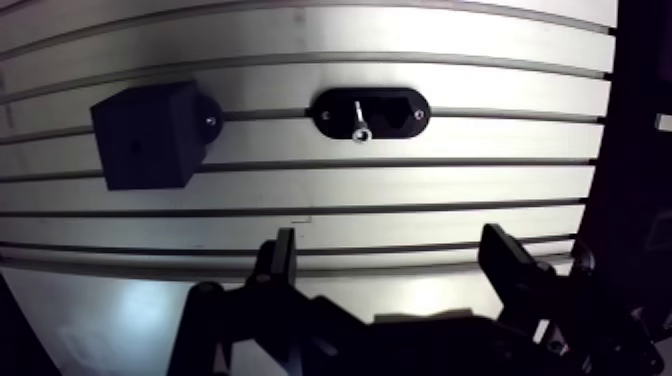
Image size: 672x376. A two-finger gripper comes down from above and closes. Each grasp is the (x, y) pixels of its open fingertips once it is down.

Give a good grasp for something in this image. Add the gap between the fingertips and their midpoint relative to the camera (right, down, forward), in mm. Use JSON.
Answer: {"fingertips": [[395, 147], [397, 76]], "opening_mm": 67, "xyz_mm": [67, -71, 334]}

